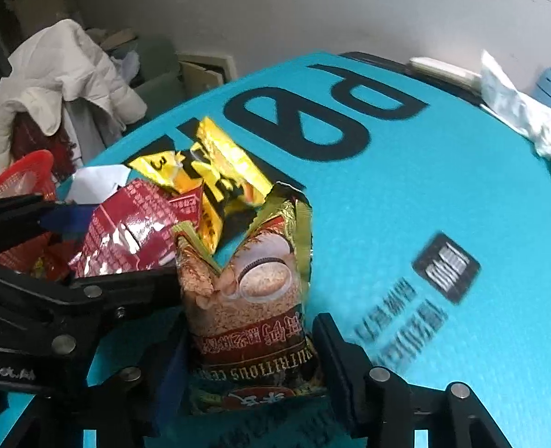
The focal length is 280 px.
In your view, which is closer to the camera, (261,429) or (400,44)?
(261,429)

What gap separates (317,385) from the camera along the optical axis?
0.315 feet

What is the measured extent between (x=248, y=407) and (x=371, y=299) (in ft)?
0.28

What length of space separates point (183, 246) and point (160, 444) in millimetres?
102

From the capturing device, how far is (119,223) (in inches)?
4.66

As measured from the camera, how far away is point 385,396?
0.06 meters

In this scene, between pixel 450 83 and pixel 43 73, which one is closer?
pixel 450 83

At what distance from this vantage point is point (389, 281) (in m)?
0.15

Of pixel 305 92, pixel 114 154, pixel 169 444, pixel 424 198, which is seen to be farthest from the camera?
pixel 305 92

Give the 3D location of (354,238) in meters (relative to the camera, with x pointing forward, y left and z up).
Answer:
(0.168, -0.048, -0.009)

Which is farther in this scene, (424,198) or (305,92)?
(305,92)

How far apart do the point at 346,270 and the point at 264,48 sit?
66.5cm

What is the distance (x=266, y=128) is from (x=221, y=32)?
665 mm

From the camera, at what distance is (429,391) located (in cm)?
6.8

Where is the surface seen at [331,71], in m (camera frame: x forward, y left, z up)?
(0.333, -0.076, 0.202)

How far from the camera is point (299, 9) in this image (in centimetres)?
46.3

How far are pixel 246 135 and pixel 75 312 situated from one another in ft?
0.71

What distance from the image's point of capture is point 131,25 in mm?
1127

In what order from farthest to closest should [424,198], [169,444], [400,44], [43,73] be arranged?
[43,73] → [400,44] → [424,198] → [169,444]

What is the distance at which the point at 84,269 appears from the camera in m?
0.11

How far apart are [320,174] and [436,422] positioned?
17.6 cm

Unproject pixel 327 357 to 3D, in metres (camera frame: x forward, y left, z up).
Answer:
(0.091, -0.019, -0.046)

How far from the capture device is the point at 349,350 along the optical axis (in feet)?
0.29
